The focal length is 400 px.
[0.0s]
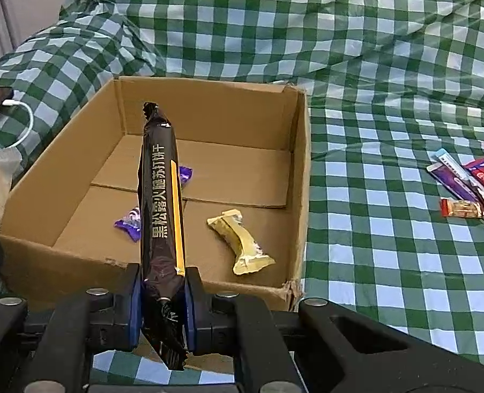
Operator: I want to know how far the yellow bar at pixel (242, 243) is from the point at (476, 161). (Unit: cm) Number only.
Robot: 47.4
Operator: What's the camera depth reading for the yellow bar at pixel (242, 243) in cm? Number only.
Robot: 39.8
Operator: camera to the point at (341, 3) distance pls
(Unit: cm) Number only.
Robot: 69.5
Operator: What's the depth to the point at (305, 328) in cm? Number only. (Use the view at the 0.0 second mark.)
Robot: 9.0
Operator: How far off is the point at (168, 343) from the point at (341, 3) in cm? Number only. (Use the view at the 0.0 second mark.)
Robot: 74.6
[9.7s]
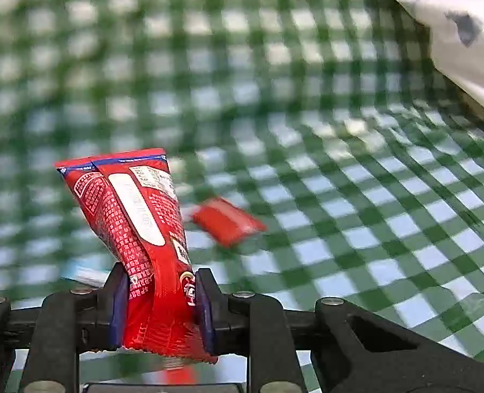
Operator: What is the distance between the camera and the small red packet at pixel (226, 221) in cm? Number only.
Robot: 49.5
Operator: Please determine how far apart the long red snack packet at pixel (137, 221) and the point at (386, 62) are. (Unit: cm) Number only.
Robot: 64.1
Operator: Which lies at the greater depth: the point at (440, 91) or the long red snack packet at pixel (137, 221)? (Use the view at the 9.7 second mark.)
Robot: point at (440, 91)
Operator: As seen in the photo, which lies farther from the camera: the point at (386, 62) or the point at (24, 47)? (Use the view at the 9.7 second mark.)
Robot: point at (386, 62)
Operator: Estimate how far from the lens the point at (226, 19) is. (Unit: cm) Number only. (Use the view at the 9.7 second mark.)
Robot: 54.8
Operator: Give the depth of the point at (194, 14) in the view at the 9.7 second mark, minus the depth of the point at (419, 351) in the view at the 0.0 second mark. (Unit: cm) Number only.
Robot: 46.4
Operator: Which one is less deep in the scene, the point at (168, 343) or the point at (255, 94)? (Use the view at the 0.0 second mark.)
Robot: point at (168, 343)
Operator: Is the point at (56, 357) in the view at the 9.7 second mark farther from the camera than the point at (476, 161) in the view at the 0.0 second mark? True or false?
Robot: false
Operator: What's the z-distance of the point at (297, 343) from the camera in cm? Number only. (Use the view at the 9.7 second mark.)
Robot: 9.3
